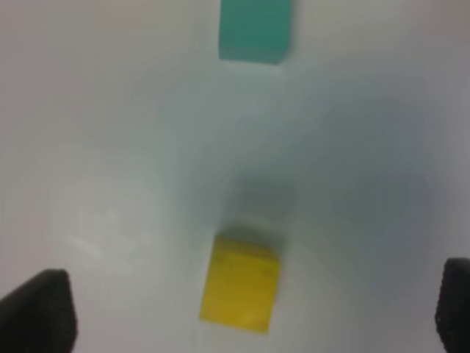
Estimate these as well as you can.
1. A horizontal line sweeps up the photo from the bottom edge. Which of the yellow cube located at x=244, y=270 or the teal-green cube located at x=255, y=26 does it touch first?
the yellow cube
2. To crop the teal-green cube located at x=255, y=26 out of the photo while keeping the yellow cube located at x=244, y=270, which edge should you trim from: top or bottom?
top
